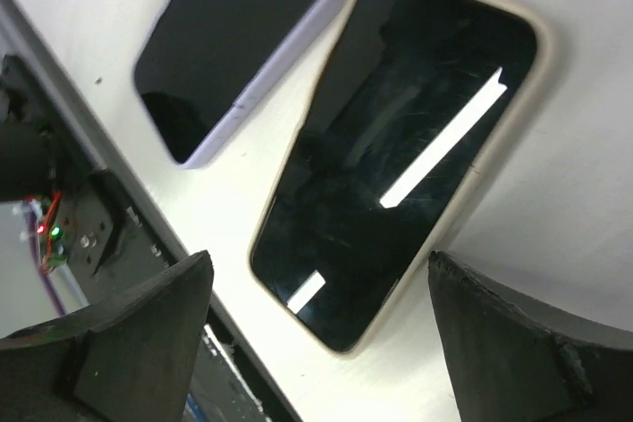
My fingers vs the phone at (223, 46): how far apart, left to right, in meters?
For the fingers to line up with the phone at (223, 46), the hand should shift 0.045 meters to the left.
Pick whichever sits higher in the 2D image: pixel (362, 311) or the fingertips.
In the 2D image, the fingertips appear higher than pixel (362, 311).
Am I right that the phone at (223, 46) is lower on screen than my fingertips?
No.
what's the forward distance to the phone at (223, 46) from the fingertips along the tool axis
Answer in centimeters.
Projected onto the approach axis, the distance from the fingertips to the phone at (223, 46) comes to 9.4 centimeters.
